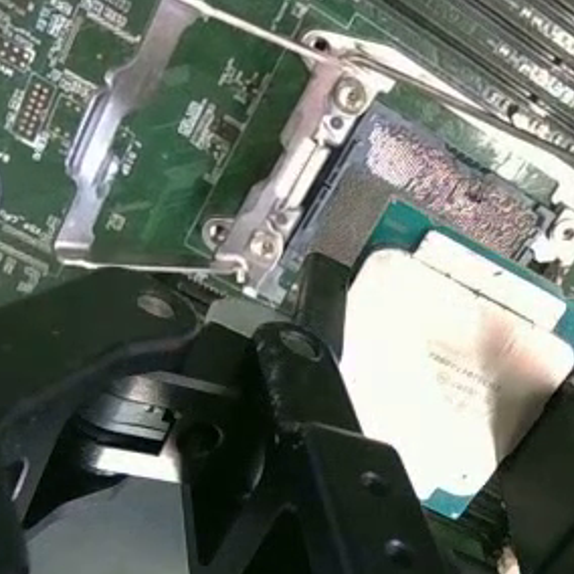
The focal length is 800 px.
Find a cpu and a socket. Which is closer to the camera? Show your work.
Cpu: at (453, 370), depth: about 15.0 cm
Socket: at (429, 184), depth: about 21.7 cm
Compare the depths: 15.0 < 21.7
Closer: cpu
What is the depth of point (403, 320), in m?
0.144
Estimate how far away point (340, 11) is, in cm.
19.7
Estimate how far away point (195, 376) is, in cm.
10.9
